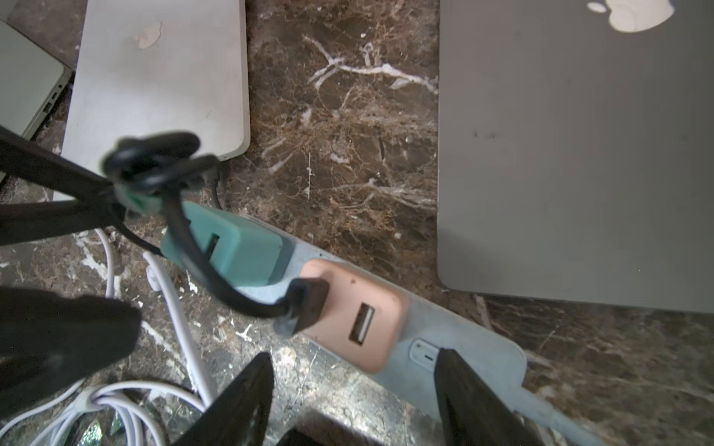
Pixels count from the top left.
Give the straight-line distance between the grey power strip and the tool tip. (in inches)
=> 1.9 inches.
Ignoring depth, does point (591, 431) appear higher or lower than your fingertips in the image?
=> Lower.
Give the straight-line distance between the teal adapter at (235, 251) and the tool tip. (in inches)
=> 2.6 inches.
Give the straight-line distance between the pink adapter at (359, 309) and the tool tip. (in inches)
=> 1.0 inches.
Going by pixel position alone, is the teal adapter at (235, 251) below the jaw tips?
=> No.
